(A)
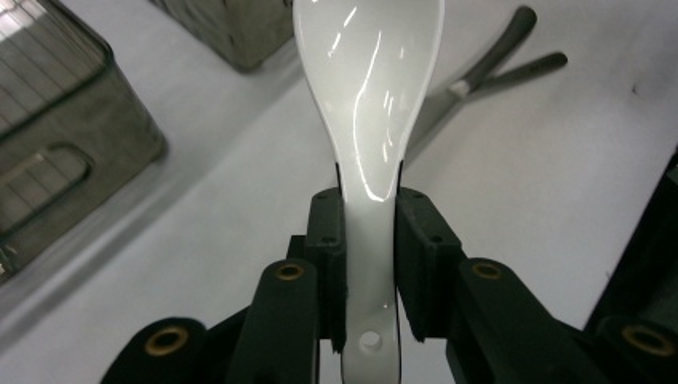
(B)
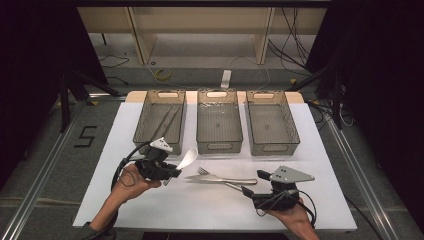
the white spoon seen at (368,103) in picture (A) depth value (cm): 8
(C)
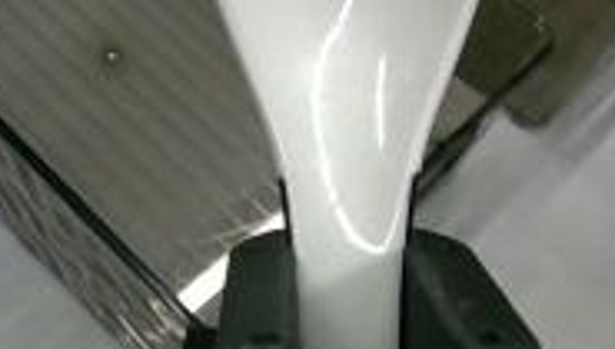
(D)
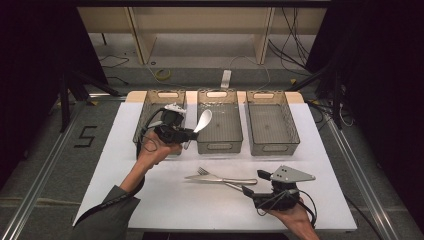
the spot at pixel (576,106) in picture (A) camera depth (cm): 24
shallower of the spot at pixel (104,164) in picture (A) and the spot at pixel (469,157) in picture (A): spot at pixel (104,164) in picture (A)
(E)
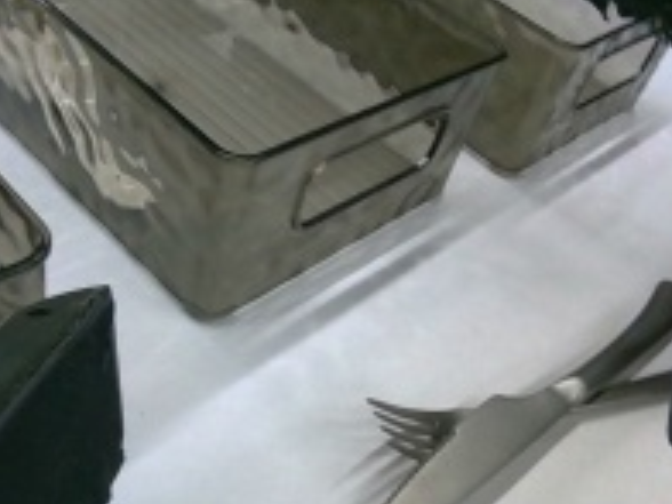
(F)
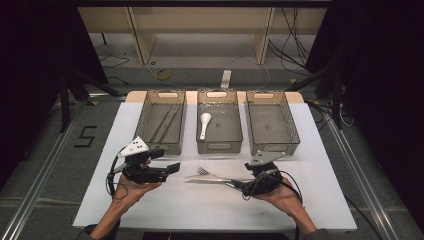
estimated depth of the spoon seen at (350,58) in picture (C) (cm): 8
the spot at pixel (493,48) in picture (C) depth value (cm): 25
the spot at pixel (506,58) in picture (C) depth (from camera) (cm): 24
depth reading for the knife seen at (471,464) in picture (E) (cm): 23
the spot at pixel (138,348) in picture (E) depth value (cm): 25
